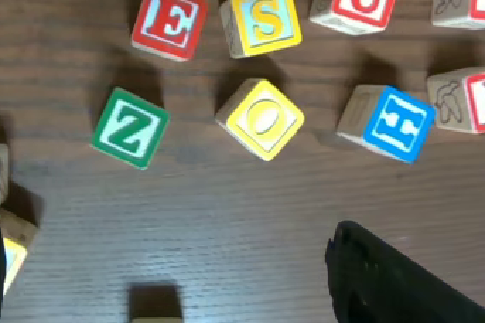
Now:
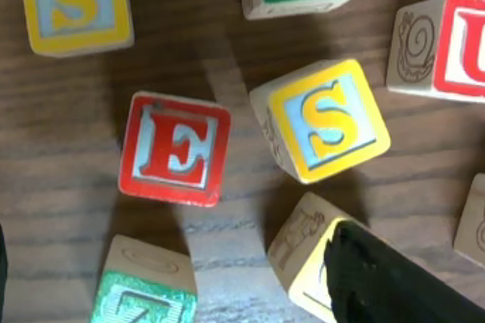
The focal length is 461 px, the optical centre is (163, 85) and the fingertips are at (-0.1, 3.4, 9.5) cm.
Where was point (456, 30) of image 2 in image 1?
out of view
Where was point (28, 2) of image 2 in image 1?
out of view
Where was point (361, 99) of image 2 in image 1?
[287, 10]
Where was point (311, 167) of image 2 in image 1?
[252, 46]
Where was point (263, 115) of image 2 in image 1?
[227, 17]
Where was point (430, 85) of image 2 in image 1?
[330, 9]
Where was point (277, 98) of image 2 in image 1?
[237, 0]
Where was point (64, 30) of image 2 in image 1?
out of view
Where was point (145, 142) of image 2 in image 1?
[152, 13]
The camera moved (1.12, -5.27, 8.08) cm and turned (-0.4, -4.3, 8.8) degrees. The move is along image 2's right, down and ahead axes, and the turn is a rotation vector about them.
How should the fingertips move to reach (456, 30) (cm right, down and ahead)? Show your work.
In image 1: out of view, so can't triangulate
Estimated depth: about 13.7 cm
Right of the camera = (x - centre x) * depth / focal length = (456 - 163) * 13.7 / 461 = 8.7 cm
Down from the camera = (y - centre y) * depth / focal length = (30 - 85) * 13.7 / 461 = -1.6 cm
From the fingertips = (right, down, depth) - fingertips = (8.7, -1.6, 13.7) - (-0.1, 3.4, 9.5) = (8.8, -5.0, 4.2) cm
Between the fingers? no
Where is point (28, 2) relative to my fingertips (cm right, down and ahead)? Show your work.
In image 1: out of view, so can't triangulate
Estimated depth: about 13.6 cm
Right of the camera = (x - centre x) * depth / focal length = (28 - 163) * 13.6 / 461 = -4.0 cm
Down from the camera = (y - centre y) * depth / focal length = (2 - 85) * 13.6 / 461 = -2.4 cm
From the fingertips = (right, down, depth) - fingertips = (-4.0, -2.4, 13.6) - (-0.1, 3.4, 9.5) = (-3.9, -5.8, 4.1) cm
Between the fingers? no
